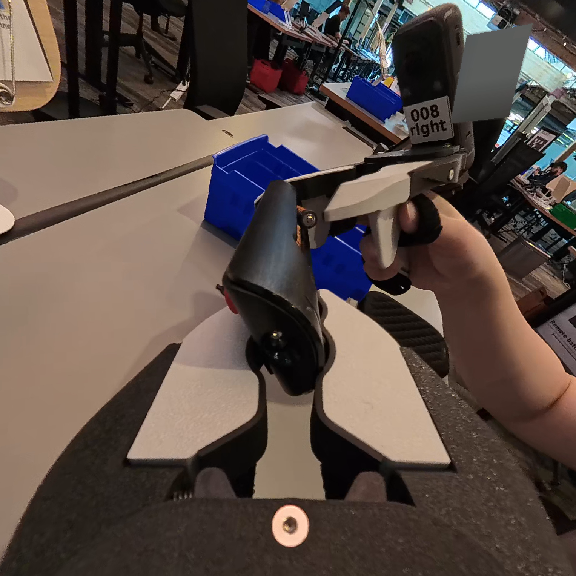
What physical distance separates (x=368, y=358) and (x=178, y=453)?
0.06 meters

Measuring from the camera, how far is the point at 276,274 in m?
0.08

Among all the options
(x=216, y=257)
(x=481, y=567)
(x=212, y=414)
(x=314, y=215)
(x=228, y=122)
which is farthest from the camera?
(x=228, y=122)

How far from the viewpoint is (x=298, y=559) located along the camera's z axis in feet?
0.14

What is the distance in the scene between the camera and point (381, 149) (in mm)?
1492

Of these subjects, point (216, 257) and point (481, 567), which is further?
point (216, 257)

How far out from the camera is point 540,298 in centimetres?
277.7

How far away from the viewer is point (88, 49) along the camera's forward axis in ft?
6.90

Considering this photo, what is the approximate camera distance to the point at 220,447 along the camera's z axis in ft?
0.21

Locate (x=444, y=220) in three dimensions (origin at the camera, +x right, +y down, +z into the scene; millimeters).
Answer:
(123, -52, 242)

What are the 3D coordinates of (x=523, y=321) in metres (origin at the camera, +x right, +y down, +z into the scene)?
(0.255, 0.037, 0.323)

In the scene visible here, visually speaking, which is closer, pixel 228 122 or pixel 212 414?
pixel 212 414

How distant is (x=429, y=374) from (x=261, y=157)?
1.964ft

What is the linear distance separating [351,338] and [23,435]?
10.22 inches

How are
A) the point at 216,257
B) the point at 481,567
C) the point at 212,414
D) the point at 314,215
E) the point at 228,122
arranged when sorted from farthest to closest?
the point at 228,122, the point at 216,257, the point at 314,215, the point at 212,414, the point at 481,567

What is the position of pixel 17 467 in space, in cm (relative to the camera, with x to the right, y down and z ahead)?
(-18.5, 12.3, 20.1)

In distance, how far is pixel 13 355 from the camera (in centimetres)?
24.9

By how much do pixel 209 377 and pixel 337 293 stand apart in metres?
0.43

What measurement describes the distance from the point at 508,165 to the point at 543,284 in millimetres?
3145

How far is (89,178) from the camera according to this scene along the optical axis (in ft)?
1.45

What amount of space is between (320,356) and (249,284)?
28 mm

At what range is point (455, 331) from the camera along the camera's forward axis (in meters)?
0.34
